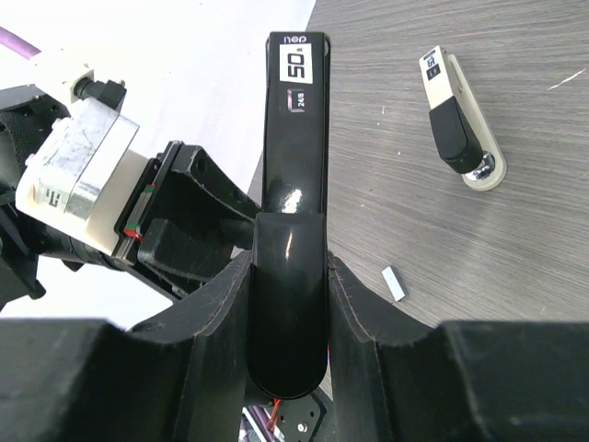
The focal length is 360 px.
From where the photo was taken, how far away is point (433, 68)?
0.343 meters

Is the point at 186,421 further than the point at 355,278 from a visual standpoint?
No

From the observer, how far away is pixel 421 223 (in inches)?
14.30

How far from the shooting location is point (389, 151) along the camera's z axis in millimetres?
413

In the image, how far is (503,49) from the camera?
33.3cm

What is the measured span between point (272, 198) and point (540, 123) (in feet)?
0.903

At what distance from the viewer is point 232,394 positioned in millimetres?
102

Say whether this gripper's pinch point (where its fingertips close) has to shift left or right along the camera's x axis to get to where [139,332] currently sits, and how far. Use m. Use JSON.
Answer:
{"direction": "left", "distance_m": 0.028}

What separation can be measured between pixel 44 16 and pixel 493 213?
590 millimetres

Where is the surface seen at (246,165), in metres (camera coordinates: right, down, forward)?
(-0.097, -0.107, 0.701)

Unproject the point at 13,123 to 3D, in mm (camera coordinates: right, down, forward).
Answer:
(-151, -52, 191)

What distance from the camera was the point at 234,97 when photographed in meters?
0.643

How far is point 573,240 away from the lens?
263 mm

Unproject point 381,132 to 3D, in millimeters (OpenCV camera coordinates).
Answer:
(102, -106, 430)

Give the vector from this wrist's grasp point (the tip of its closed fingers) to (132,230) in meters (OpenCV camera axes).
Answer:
(-0.080, -0.013, 0.033)

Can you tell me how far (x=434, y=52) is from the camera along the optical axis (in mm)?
351

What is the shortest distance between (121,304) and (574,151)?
693 mm

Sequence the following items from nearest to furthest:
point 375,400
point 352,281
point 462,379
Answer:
point 462,379 → point 375,400 → point 352,281

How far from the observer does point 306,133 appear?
0.470ft

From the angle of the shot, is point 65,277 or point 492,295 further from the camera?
point 65,277

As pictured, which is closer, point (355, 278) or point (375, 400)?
point (375, 400)

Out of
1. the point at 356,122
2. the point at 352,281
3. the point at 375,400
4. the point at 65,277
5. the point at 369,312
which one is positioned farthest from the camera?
the point at 65,277

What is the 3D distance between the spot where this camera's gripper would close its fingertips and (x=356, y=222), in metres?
0.293

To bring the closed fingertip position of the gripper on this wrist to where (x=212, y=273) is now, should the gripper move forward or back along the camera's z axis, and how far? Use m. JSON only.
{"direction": "forward", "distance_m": 0.058}

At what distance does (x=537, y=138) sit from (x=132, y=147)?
0.549 meters

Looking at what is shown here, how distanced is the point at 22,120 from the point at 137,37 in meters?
0.416

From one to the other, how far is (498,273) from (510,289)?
0.63 inches
